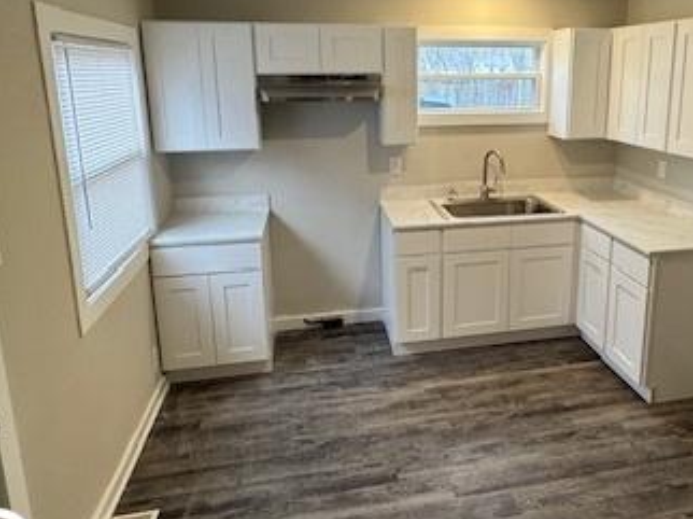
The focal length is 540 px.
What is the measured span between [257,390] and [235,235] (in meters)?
0.92

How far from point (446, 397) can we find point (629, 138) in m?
2.01

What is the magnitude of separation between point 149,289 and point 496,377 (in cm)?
208

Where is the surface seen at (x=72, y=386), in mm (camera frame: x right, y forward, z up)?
(-984, 2334, -445)

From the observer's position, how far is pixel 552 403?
3.04 meters

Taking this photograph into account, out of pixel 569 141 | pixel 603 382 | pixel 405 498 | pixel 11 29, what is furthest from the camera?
pixel 569 141

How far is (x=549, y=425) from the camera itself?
2.87 meters

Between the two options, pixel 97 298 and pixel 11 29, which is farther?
pixel 97 298

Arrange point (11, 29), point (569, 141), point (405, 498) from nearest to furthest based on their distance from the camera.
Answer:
point (11, 29), point (405, 498), point (569, 141)

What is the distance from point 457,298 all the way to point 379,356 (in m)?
0.64

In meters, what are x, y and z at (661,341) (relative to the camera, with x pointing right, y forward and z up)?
(1.76, 2.82, -0.45)

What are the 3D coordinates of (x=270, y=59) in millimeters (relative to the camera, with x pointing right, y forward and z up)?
(-436, 3266, 1226)

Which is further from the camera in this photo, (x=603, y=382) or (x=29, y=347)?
(x=603, y=382)

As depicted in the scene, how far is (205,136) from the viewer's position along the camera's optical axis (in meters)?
3.41

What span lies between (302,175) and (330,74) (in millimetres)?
771

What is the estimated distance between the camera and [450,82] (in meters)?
3.71

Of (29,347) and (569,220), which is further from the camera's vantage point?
(569,220)

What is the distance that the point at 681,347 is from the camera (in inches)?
112

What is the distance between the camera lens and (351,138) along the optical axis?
374 cm

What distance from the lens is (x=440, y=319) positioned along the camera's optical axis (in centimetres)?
353

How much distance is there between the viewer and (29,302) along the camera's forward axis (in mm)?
2018

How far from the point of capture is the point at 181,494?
8.97ft

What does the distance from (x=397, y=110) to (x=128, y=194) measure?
63.2 inches
